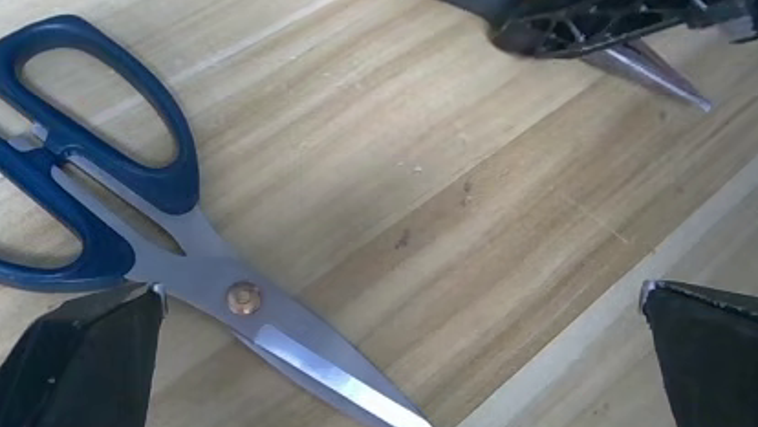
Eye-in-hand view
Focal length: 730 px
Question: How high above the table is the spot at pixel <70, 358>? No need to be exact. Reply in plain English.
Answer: The spot at pixel <70, 358> is 0.12 m above the table.

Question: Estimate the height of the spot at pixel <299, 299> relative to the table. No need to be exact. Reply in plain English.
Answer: Measured up from the table, the spot at pixel <299, 299> is at 0.00 m.

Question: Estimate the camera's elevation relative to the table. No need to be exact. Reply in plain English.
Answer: The camera is 0.20 m above the table.

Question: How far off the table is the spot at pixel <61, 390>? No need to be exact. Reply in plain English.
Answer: The spot at pixel <61, 390> is 0.12 m above the table.

